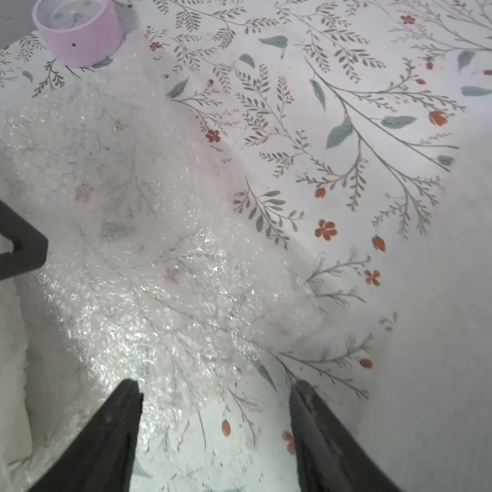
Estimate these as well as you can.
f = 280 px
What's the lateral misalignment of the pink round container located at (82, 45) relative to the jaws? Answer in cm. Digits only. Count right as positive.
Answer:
-14.0
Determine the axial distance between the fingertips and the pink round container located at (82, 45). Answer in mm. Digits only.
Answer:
276
